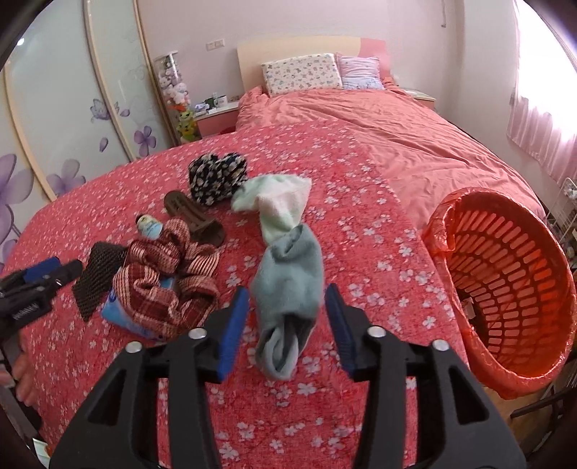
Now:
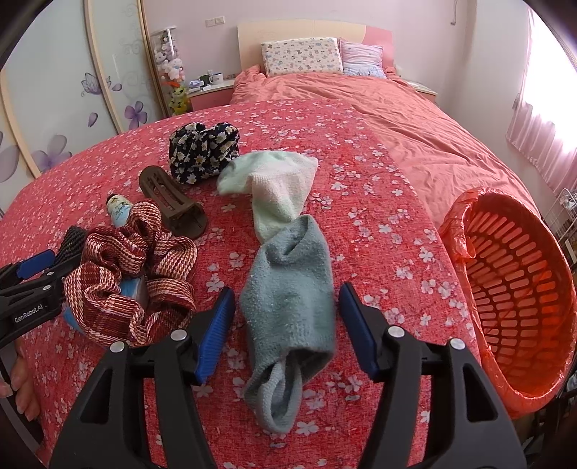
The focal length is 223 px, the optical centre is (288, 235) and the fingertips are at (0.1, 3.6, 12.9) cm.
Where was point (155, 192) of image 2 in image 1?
[178, 212]
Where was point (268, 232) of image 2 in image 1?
[273, 238]
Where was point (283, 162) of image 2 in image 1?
[283, 184]
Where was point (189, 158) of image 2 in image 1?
[208, 184]
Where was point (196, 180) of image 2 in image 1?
[213, 201]
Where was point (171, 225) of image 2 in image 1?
[196, 237]
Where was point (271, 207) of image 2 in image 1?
[274, 220]
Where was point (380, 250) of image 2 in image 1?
[364, 249]
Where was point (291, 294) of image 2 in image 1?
[288, 278]
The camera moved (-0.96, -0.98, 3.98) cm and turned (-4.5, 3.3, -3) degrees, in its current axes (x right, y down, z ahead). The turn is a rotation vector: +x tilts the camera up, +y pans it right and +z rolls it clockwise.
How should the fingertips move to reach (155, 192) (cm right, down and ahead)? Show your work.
Same point in image 1: (178, 212)
Lens distortion: too large to triangulate
Estimated depth ≈ 17.2 cm
Right of the camera ≈ -11.9 cm
Down from the camera ≈ -3.9 cm
From the fingertips = (right, down, depth) - fingertips = (-11.9, -3.9, 17.2) - (0.1, 3.6, 12.9) = (-12.0, -7.5, 4.3) cm
Would the fingertips close on that exact spot? no
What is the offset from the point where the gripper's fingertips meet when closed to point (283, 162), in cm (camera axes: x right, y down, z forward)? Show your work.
Same point in image 1: (283, 184)
Lens distortion: too large to triangulate
Estimated depth ≈ 15.2 cm
Right of the camera ≈ -0.3 cm
Down from the camera ≈ -5.2 cm
From the fingertips = (right, down, depth) - fingertips = (-0.3, -5.2, 15.2) - (0.1, 3.6, 12.9) = (-0.4, -8.8, 2.3) cm
Would the fingertips close on that exact spot? no
